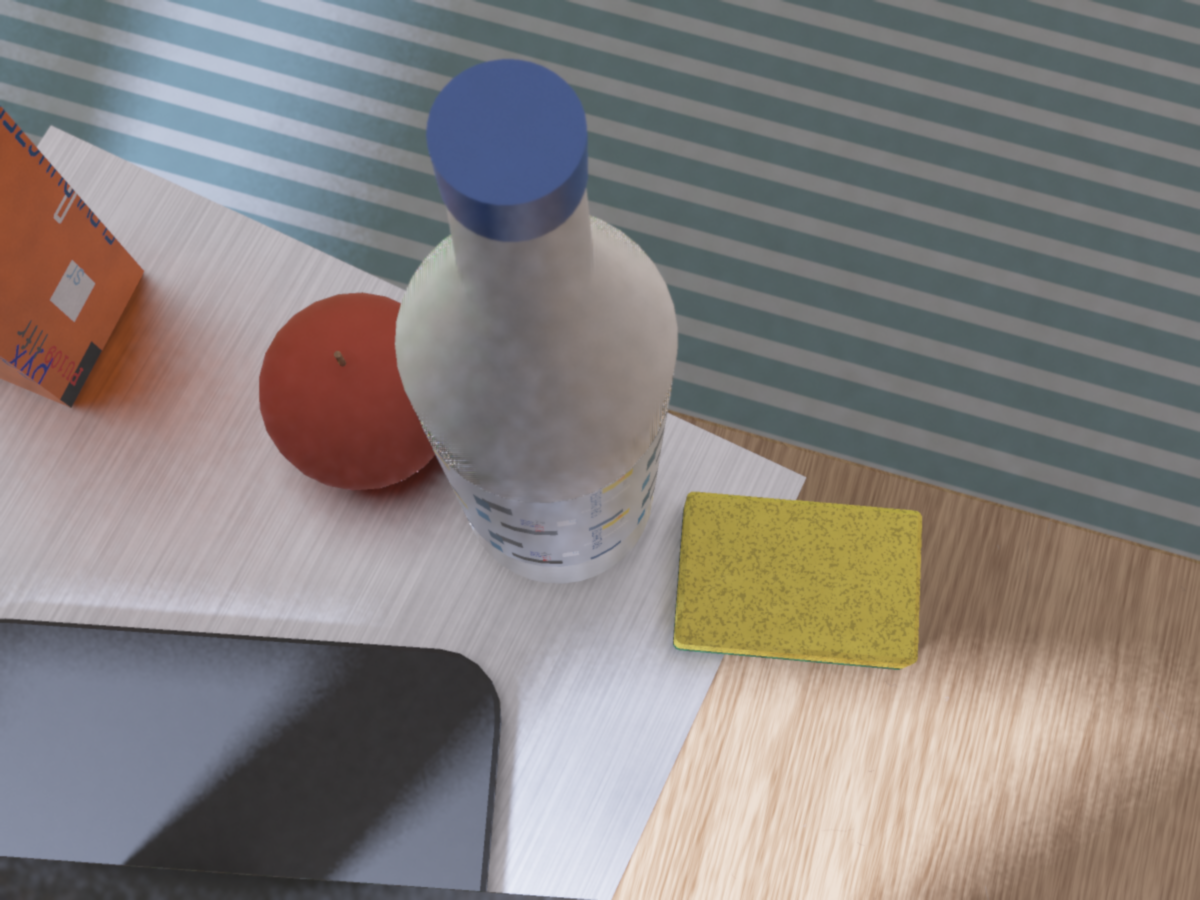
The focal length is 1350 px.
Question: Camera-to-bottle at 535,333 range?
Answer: 12.2 inches.

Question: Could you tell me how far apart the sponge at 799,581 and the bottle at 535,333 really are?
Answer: 9.0 inches.

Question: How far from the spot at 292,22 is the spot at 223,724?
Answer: 50.8 inches.

